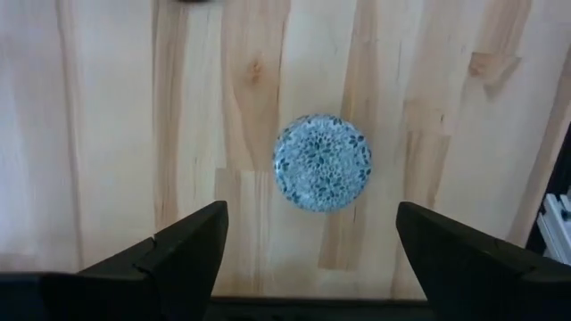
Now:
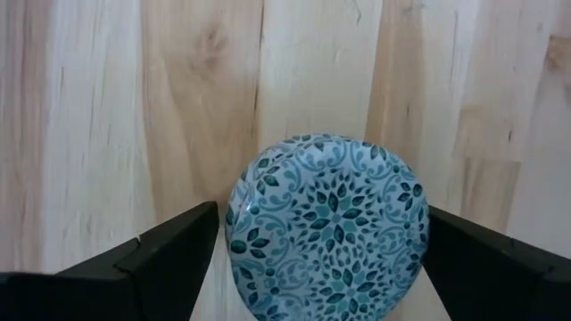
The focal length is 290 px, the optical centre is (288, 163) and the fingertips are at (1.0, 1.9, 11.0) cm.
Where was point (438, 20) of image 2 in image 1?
[388, 47]
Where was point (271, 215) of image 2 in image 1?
[289, 152]
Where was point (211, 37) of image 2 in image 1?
[255, 66]
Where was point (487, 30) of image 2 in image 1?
[423, 52]
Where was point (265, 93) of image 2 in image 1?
[282, 93]
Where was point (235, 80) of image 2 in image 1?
[267, 87]
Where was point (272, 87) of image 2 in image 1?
[286, 89]
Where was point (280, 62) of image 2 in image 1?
[290, 76]
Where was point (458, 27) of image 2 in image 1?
[401, 51]
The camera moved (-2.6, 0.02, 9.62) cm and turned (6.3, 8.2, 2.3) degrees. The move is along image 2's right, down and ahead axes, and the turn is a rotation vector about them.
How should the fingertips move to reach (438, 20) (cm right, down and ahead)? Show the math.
Same point in image 1: (388, 47)
Lens distortion: small
Without the rotation = (388, 47) rotated by (-6.3, -8.2, -2.3) degrees = (337, 83)
Disparity in x = 337 - 438 = -101 px
Pixels from centre = 337 - 288 = 49 px
Depth = (focal length · move right - pixels from centre · move ahead) / disparity = (290 · (-2.6) - 49 · 9.62) / (-101) = (-754 - 471.38) / (-101) = -1225.38 / (-101) = 12.1 cm
Right of the camera ≈ 6.4 cm
Down from the camera ≈ -6.1 cm
Offset = (right, down, depth) - fingertips = (6.4, -6.1, 12.1) - (1.0, 1.9, 11.0) = (5.4, -8.0, 1.1) cm
If I closed now, would that point be between the fingertips? no
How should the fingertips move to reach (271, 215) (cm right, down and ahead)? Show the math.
Same point in image 1: (289, 152)
Lens distortion: small
Without the rotation = (289, 152) rotated by (-6.3, -8.2, -2.3) degrees = (247, 185)
Disparity in y = 185 - 215 = -30 px
Pixels from centre = 185 - 163 = 22 px
Depth = (focal length · move down - pixels from centre · move ahead) / disparity = (290 · 0.02 - 22 · 9.62) / (-30) = (5.8 - 211.64) / (-30) = -205.84 / (-30) = 6.9 cm
Right of the camera = (x - centre x) · depth / focal length = (271 - 288) · 6.9 / 290 = -0.4 cm
Down from the camera = (y - centre y) · depth / focal length = (215 - 163) · 6.9 / 290 = 1.2 cm
Offset = (right, down, depth) - fingertips = (-0.4, 1.2, 6.9) - (1.0, 1.9, 11.0) = (-1.4, -0.7, -4.1) cm
If I closed now, would that point be between the fingertips? no
